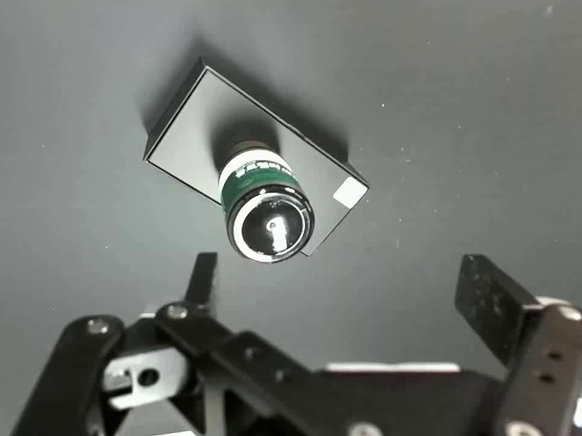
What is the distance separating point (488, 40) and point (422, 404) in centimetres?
50.2

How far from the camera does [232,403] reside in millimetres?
97

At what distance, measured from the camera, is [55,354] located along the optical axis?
0.092 m

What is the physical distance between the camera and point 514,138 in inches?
22.03

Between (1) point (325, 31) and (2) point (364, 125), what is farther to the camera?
(2) point (364, 125)

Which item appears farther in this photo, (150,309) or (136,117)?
(150,309)

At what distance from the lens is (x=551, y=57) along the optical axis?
521mm

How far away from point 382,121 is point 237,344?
45.4 centimetres

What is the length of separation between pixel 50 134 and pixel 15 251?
0.491 ft

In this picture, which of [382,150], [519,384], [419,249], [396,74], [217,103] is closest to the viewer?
[519,384]

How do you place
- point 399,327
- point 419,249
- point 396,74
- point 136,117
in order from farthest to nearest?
1. point 399,327
2. point 419,249
3. point 396,74
4. point 136,117

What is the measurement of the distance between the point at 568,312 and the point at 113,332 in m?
0.115

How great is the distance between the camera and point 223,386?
0.090 metres

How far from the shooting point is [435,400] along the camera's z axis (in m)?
0.089

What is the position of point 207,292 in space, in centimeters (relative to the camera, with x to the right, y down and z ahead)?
(-2.4, 2.1, 12.6)

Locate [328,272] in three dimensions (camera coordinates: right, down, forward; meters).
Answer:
(0.049, 0.073, 0.599)

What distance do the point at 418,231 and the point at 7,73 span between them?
49.8 cm

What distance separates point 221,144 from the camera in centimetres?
39.9

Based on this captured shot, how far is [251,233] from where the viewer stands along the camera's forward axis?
1.039 feet

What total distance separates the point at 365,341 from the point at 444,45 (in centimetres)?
41.7

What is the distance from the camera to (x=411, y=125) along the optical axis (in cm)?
52.3

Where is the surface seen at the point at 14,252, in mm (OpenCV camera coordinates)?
(-315, 39, 485)

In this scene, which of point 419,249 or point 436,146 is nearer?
point 436,146
